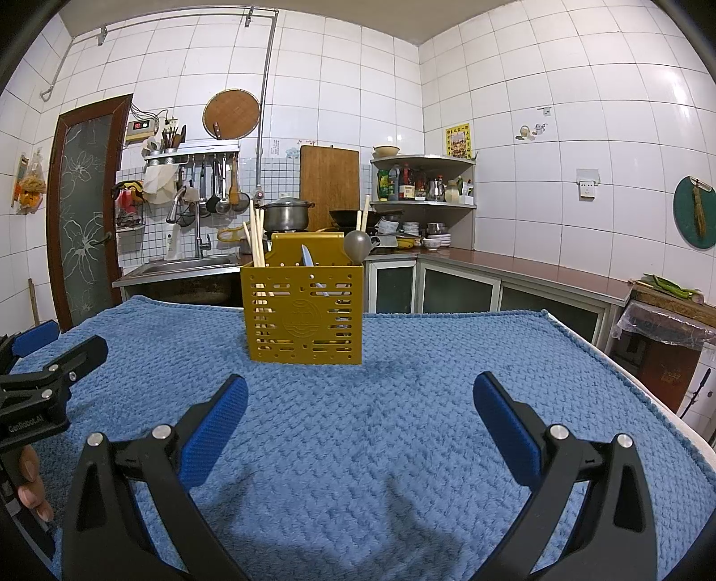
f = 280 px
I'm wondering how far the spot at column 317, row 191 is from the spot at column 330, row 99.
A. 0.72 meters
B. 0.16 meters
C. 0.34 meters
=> A.
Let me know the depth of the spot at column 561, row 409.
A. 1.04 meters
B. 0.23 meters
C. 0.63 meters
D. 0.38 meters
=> B.
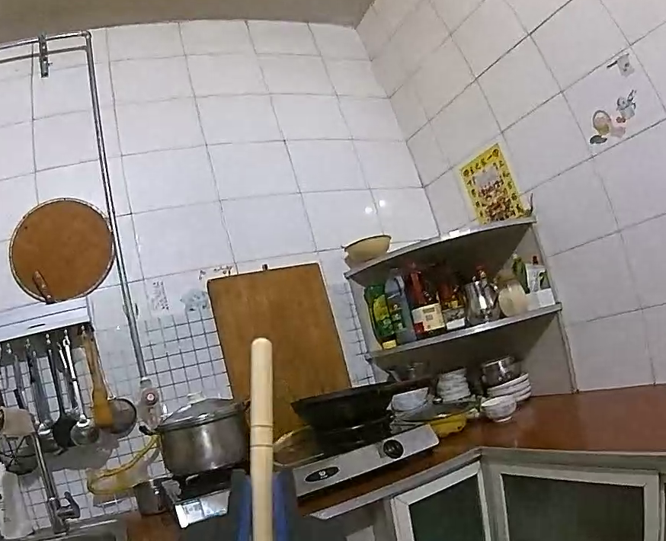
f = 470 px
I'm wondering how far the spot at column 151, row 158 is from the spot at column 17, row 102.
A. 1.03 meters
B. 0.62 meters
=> B.
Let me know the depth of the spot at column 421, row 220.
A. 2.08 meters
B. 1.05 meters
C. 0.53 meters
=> A.
